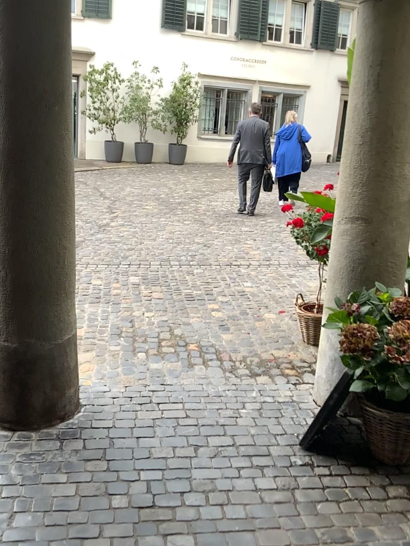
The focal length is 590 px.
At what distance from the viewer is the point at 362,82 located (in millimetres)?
2860

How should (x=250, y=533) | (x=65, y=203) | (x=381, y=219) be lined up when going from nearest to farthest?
(x=250, y=533) → (x=65, y=203) → (x=381, y=219)

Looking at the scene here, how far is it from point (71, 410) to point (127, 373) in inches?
25.3

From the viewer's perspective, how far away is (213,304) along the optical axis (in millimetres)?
4925

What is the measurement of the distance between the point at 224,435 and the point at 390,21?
2.08m

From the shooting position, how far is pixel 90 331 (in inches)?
164

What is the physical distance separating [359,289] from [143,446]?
129 cm

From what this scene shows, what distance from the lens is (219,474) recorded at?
2528 mm

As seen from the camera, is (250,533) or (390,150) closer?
(250,533)

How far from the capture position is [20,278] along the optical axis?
106 inches

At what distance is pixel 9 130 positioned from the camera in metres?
2.57

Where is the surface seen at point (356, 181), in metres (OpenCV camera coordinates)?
(0.75, -0.46, 2.96)

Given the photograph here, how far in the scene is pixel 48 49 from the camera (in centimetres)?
246

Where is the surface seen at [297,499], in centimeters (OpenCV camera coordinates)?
(37, 90, 239)

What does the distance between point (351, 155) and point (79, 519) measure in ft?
6.76

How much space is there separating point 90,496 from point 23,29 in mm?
1915

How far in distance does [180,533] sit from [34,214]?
1.44 metres

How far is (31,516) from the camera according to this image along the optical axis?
7.21 ft

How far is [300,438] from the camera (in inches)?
113

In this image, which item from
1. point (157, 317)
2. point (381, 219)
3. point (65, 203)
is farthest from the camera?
point (157, 317)

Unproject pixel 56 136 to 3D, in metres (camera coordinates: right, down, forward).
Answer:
(-0.65, -0.60, 2.58)

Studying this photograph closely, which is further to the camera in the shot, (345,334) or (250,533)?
(345,334)
